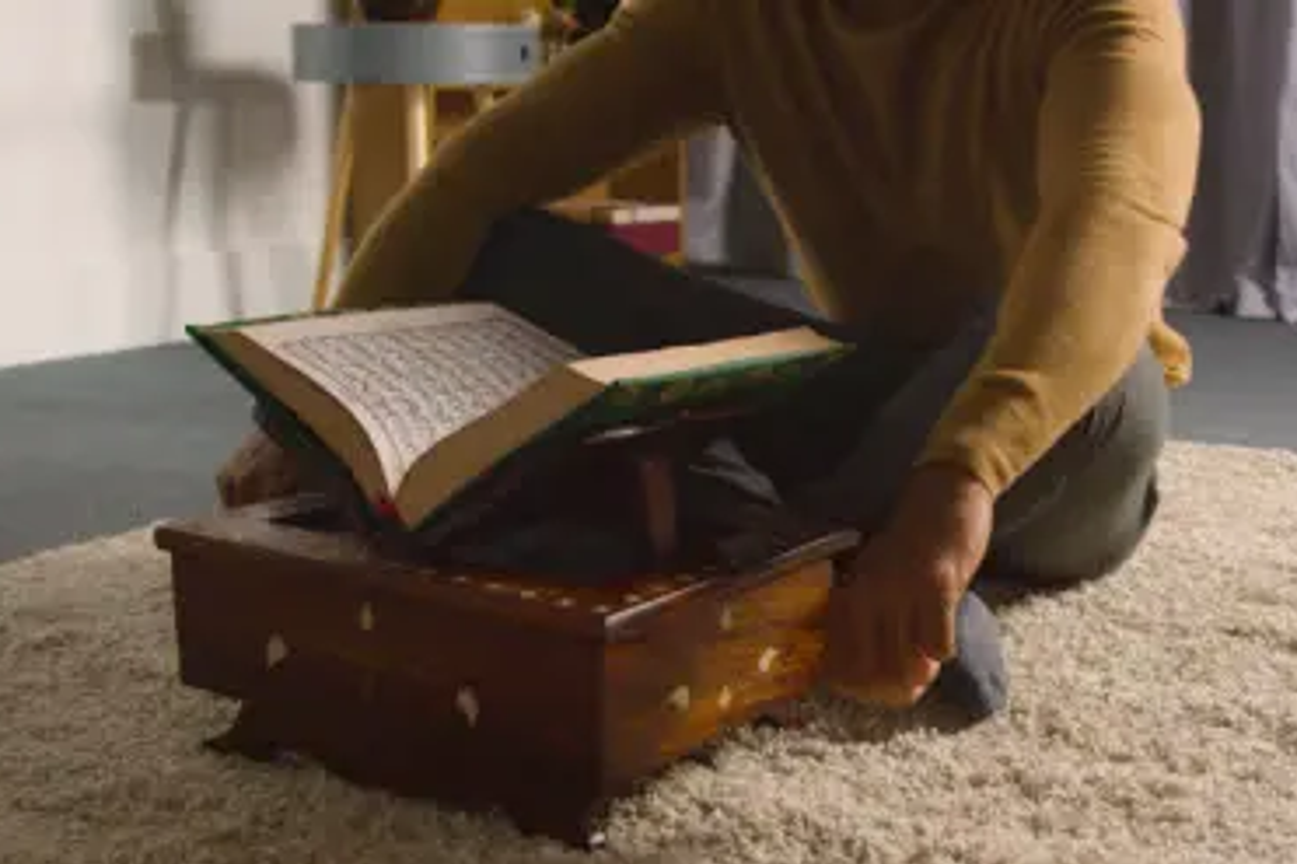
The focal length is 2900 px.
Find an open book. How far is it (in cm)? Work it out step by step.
Pixel: (477, 390)
Edge pixels: (218, 362), (840, 348)
Size in pixels = √((840 − 218)² + (362 − 348)²) = 622 px
Physical size ≈ 41.6 cm
Distance from the camera = focal length × physical size / size in pixels = 2900 × 41.6 / 622 = 194.0 cm
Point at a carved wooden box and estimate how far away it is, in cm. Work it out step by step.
Pixel: (480, 666)
Edge pixels: (180, 638), (809, 687)
Size in pixels = √((809 − 180)² + (687 − 638)²) = 631 px
Physical size ≈ 42.5 cm
Distance from the camera = focal length × physical size / size in pixels = 2900 × 42.5 / 631 = 195.3 cm
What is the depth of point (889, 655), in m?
1.807
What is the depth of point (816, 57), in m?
2.338
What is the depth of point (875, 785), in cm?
202.5
